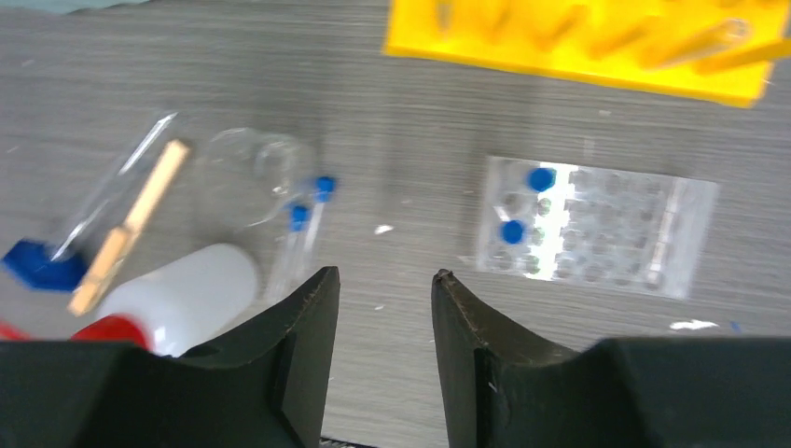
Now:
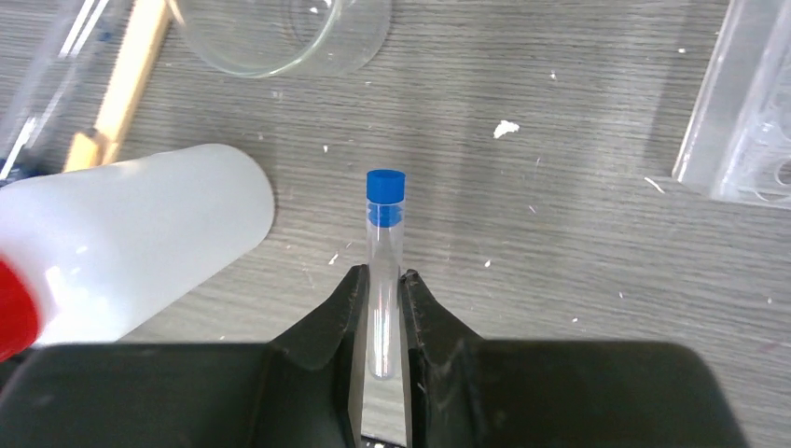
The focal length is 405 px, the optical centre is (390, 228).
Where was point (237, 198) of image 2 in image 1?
[224, 271]
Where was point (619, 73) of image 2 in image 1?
[439, 201]
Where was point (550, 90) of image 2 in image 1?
[405, 209]
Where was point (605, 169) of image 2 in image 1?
[438, 251]
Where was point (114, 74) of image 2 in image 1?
[143, 192]
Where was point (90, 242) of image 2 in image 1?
[157, 299]
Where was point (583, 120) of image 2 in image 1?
[423, 225]
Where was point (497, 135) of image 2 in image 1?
[379, 233]
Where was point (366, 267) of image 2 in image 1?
moved
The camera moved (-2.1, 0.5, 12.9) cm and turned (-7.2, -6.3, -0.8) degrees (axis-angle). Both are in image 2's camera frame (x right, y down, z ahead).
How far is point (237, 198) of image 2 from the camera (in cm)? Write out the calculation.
In image 1: (224, 271)
Lens distortion: small
With the camera's turn undone = (224, 271) rotated by (7.2, 6.3, 0.8) degrees = (274, 217)
Shift in x = 274 - 237 = 37 px
Pixels from centre = 274 - 390 = -116 px
Depth = (focal length · move right - pixels from centre · move ahead) / shift = (405 · (-2.1) - (-116) · 12.9) / 37 = (-850.5 - (-1496.4)) / 37 = 645.9 / 37 = 17.5 cm
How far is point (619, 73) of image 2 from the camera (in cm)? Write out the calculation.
In image 1: (439, 201)
Lens distortion: small
With the camera's turn undone = (439, 201) rotated by (7.2, 6.3, 0.8) degrees = (487, 149)
Shift in x = 487 - 619 = -132 px
Pixels from centre = 487 - 390 = 97 px
Depth = (focal length · move right - pixels from centre · move ahead) / shift = (405 · (-2.1) - 97 · 12.9) / (-132) = (-850.5 - 1251.3) / (-132) = -2101.8 / (-132) = 15.9 cm
